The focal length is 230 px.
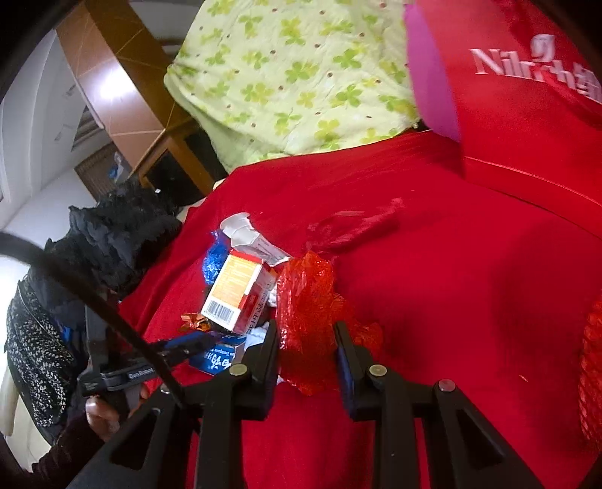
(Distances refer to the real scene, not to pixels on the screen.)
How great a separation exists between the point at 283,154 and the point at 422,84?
1.856 ft

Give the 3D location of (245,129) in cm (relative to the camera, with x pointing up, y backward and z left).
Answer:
(51.9, -75.7, 22.8)

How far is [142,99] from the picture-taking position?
2.094ft

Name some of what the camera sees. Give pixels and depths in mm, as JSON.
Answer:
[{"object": "crumpled translucent red plastic wrapper", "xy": [305, 312], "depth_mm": 127}]

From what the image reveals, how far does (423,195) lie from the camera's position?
29.6 centimetres

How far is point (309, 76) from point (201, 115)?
0.532 metres

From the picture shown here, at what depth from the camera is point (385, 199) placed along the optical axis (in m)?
0.338

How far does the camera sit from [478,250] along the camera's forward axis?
0.196 m

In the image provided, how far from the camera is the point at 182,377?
28.6 cm

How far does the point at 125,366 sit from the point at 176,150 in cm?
100.2

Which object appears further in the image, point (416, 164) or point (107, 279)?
point (107, 279)

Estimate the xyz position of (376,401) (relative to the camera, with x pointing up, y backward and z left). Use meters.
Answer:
(-0.047, -0.067, -0.024)

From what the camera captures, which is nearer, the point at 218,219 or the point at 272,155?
the point at 218,219

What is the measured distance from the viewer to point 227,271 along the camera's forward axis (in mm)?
226

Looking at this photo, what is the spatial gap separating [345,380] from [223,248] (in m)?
0.342

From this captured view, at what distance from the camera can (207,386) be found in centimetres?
6.9

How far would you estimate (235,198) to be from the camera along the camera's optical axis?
634 millimetres

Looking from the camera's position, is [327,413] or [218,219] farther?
[218,219]
